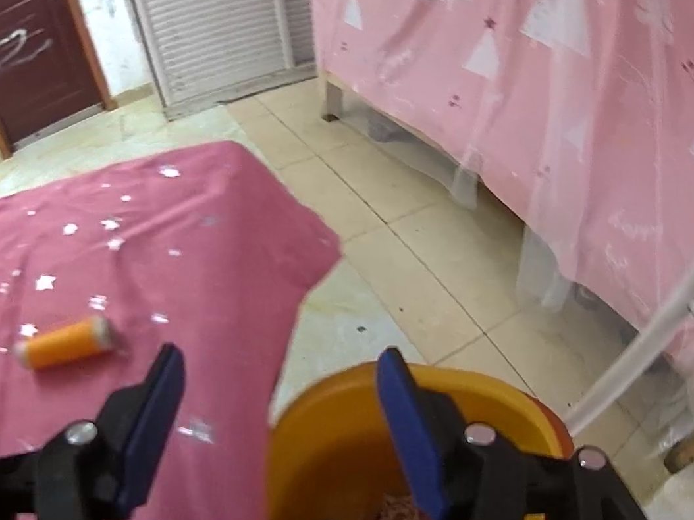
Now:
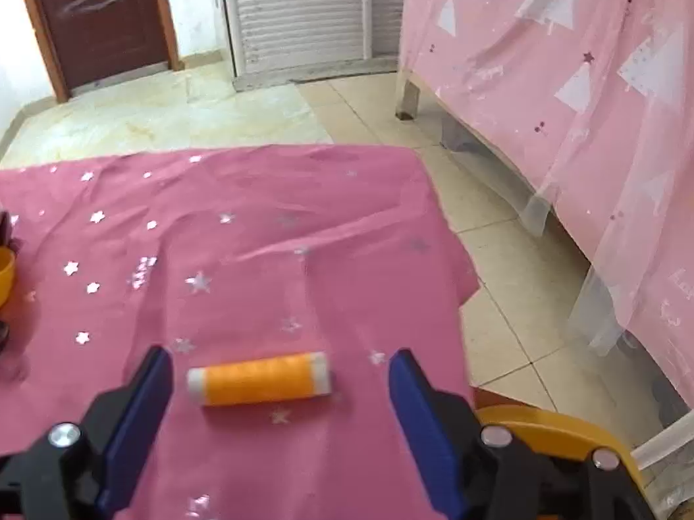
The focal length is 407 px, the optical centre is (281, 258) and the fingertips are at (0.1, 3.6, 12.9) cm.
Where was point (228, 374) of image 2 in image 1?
[38, 344]
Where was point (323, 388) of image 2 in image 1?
[103, 344]
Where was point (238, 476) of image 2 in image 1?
[53, 418]
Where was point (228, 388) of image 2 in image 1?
[40, 352]
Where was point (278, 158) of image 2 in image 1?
[116, 173]
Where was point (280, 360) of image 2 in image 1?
[71, 328]
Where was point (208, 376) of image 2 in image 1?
[28, 349]
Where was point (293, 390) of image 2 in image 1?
[81, 349]
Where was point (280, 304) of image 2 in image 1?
[95, 287]
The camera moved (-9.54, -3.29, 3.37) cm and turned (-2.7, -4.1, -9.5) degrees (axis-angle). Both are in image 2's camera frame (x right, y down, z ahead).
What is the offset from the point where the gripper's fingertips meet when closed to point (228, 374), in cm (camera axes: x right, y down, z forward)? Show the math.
In image 1: (38, 344)
Lens distortion: too large to triangulate
Depth by eye ≈ 15.9 cm
Right of the camera ≈ -2.1 cm
Down from the camera ≈ 4.7 cm
Offset = (right, down, depth) − fingertips = (-2.1, 4.7, 15.9) − (0.1, 3.6, 12.9) = (-2.2, 1.1, 3.0) cm
If I closed now, would that point be between the fingertips? no
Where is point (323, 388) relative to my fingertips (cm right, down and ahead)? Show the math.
In image 1: (103, 344)
Lens distortion: too large to triangulate
Depth by eye ≈ 15.6 cm
Right of the camera ≈ 1.7 cm
Down from the camera ≈ 5.2 cm
Offset = (right, down, depth) − fingertips = (1.7, 5.2, 15.6) − (0.1, 3.6, 12.9) = (1.6, 1.6, 2.7) cm
If I closed now, would that point be between the fingertips? no
